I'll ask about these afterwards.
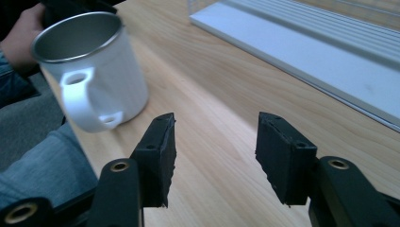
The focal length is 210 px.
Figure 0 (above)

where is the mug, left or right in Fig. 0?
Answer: left
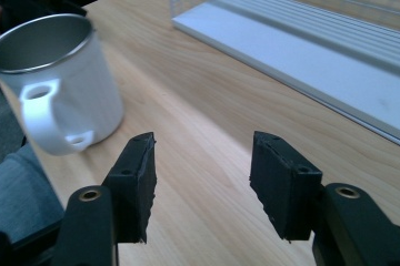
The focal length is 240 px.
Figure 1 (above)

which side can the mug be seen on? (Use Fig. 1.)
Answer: left
